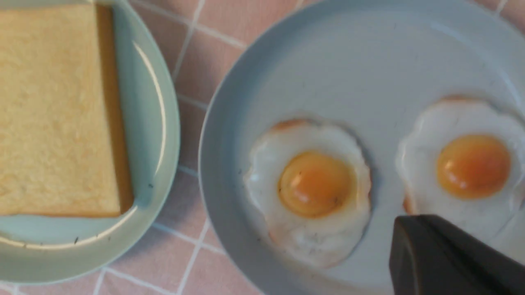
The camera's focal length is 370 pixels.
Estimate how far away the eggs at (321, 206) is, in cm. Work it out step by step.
Actual size ≈ 8.7 cm
Opposite edges: (278, 124), (348, 255)
Size in pixels = sqrt((348 - 278)^2 + (255 - 124)^2) = 149 px
Distance = focal length * actual size / size in pixels = 370 * 8.7 / 149 = 21.6 cm
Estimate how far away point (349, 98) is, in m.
0.206
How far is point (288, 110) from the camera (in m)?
0.208
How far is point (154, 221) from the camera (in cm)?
21.4
